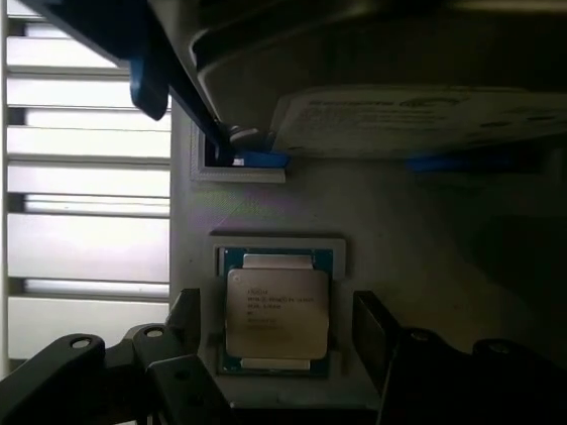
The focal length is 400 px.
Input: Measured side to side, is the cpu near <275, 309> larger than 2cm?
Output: Yes.
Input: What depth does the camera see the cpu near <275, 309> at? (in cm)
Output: 16.3cm.
